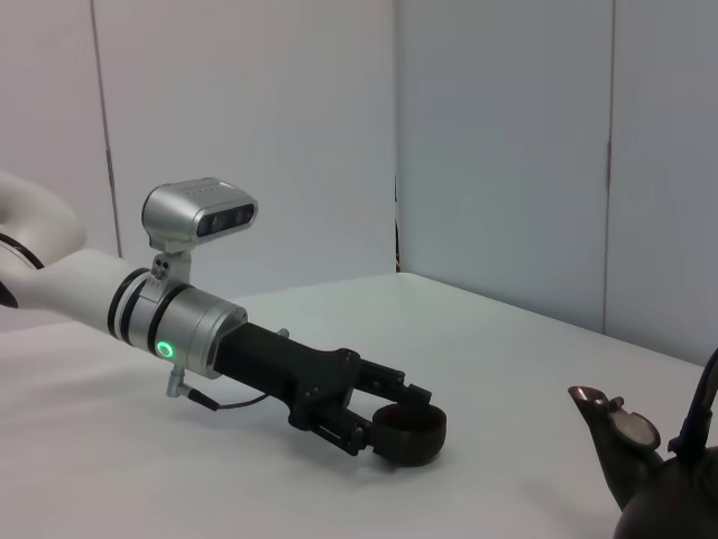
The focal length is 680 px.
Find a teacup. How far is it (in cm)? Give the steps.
Pixel: (412, 434)
Edges: (370, 435), (444, 435)
Size in the image = 444 - 370 = 74 px
Actual size ≈ 5.0 cm
Depth = focal length * actual size / size in the image = 680 * 5.0 / 74 = 45.9 cm
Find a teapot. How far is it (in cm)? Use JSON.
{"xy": [673, 506], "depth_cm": 27.2}
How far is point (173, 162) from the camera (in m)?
0.859
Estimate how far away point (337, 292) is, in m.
0.939
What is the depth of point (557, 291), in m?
0.782
